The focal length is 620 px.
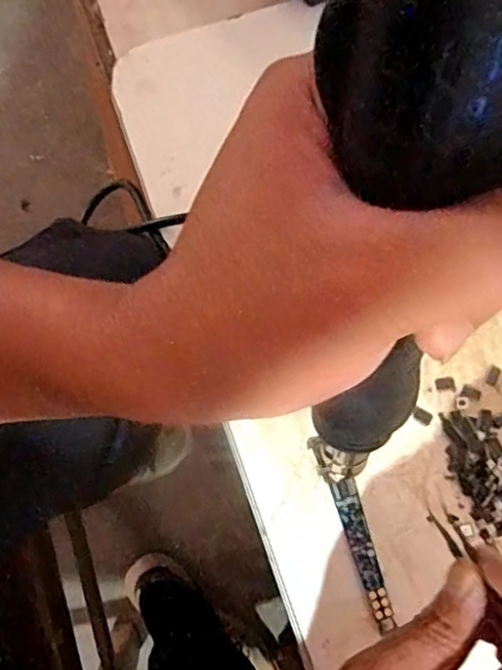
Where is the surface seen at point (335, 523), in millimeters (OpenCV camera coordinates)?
(43, 100, 331)

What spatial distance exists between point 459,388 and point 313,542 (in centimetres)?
11.7

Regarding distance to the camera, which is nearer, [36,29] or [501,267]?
[501,267]

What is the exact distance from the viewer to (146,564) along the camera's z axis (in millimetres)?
929

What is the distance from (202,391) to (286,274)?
0.04m

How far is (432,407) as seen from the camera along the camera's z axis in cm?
35.2

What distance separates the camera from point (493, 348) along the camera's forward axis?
36.4 cm

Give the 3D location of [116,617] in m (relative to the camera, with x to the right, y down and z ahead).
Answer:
(-0.213, 0.444, 0.945)

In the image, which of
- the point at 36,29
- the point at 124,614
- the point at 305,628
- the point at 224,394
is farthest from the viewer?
the point at 36,29

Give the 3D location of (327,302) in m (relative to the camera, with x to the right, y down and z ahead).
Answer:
(0.015, -0.007, 0.130)

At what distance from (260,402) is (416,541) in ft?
0.74

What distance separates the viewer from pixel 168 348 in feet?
0.53

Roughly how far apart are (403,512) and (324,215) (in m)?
0.25

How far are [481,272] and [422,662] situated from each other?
18.1cm

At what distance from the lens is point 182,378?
6.39 inches

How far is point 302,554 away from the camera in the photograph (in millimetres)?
331

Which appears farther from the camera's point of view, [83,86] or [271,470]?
[83,86]

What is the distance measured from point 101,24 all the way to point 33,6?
88.3 cm

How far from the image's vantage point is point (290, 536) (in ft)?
1.09

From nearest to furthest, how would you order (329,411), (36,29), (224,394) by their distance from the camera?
(224,394) → (329,411) → (36,29)

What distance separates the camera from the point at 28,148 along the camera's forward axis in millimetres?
1058

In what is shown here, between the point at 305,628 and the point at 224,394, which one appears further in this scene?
the point at 305,628

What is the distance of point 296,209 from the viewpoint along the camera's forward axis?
0.447 feet
